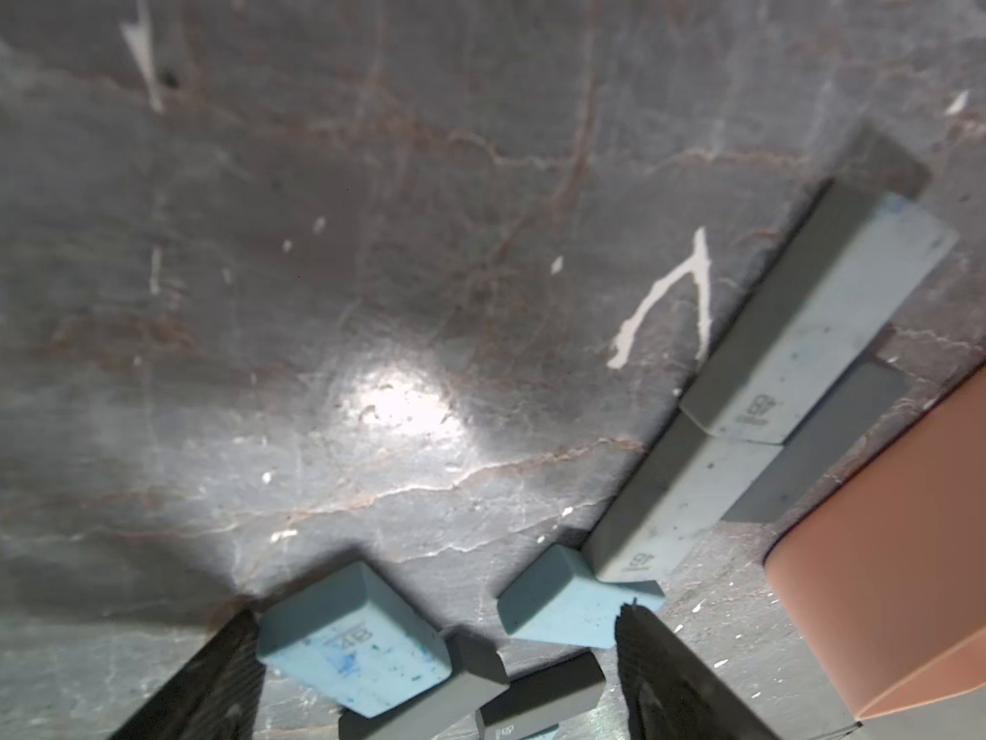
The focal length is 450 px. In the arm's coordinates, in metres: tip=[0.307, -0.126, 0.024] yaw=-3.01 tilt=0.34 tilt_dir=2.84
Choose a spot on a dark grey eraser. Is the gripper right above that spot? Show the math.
Dark grey eraser: pixel (413, 725)
Going straight down, the gripper lands at: (425, 584)
Offset right in the image ≈ -0.008 m
Offset up in the image ≈ -0.050 m
Image right, in the arm's axes = (cos(yaw), sin(yaw)) = (cos(-3.01), sin(-3.01)) = (-0.991, -0.131)
Image up, in the arm's axes = (-sin(yaw), cos(yaw)) = (0.131, -0.991)
Move = offset right · image right + offset up · image up = -0.008 · (-0.991, -0.131) + (-0.050) · (0.131, -0.991) = (0.001, 0.051) m
Goal = tip + move = (0.307, -0.126) + (0.001, 0.051) = (0.308, -0.075) m
Distance to move = √(0.001² + 0.051²) = 0.051 m
Lined up (within 0.02 m)? 0.051 ≥ 0.02, so no
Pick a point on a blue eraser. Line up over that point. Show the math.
Blue eraser: pixel (350, 641)
Going straight down, the gripper lands at: (425, 584)
Offset right in the image ≈ -0.019 m
Offset up in the image ≈ 0.003 m
Image right, in the arm's axes = (cos(yaw), sin(yaw)) = (cos(-3.01), sin(-3.01)) = (-0.991, -0.131)
Image up, in the arm's axes = (-sin(yaw), cos(yaw)) = (0.131, -0.991)
Move = offset right · image right + offset up · image up = -0.019 · (-0.991, -0.131) + 0.003 · (0.131, -0.991) = (0.019, 0.000) m
Goal = tip + move = (0.307, -0.126) + (0.019, 0.000) = (0.326, -0.126) m
Distance to move = √(0.019² + 0.000²) = 0.019 m
Lined up before the move (within 0.02 m)? 0.019 < 0.02, so yes
